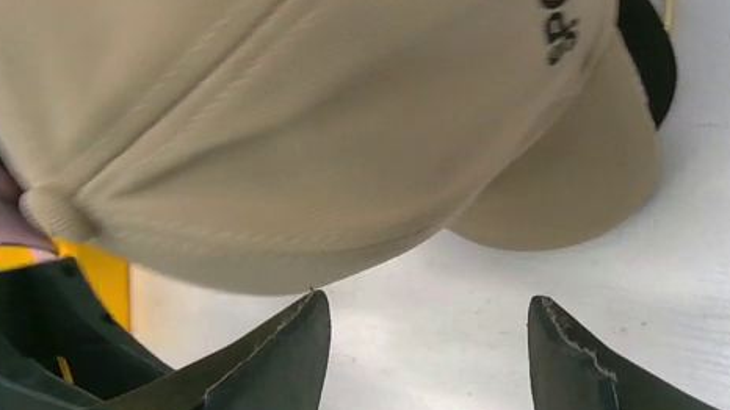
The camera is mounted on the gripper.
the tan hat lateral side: left
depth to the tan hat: 11 centimetres
